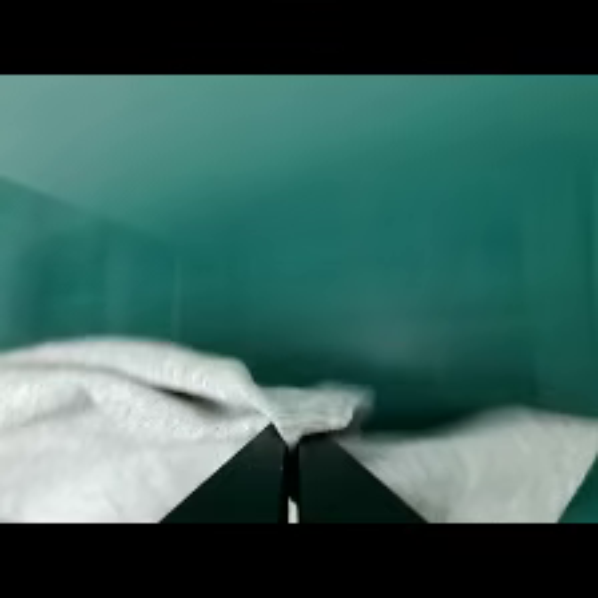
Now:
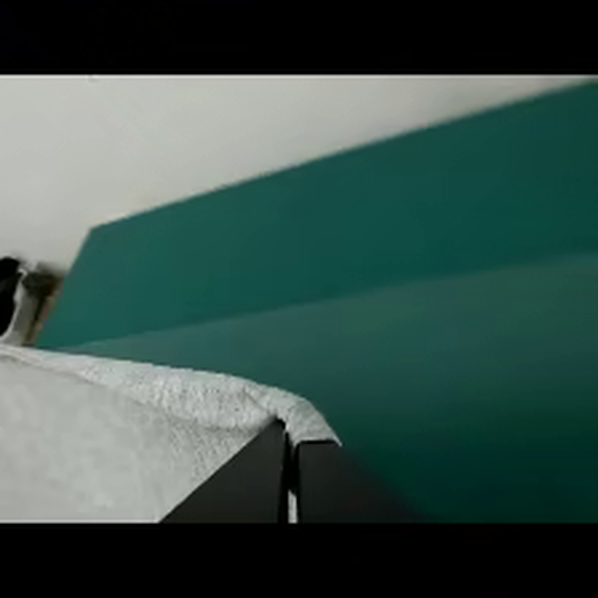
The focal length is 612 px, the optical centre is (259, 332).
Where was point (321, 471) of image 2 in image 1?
on the gripper
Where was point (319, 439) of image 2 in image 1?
on the gripper
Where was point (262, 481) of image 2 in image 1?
on the gripper
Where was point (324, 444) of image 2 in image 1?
on the gripper
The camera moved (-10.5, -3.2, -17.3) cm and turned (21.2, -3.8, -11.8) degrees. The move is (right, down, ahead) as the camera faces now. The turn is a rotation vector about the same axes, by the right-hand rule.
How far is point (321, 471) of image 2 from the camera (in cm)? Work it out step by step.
Match in image 1: it moves with the camera, so can't triangulate
Depth by eye ≈ 15.0 cm
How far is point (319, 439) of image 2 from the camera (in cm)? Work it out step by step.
Match in image 1: it moves with the camera, so can't triangulate
Depth by eye ≈ 17.1 cm
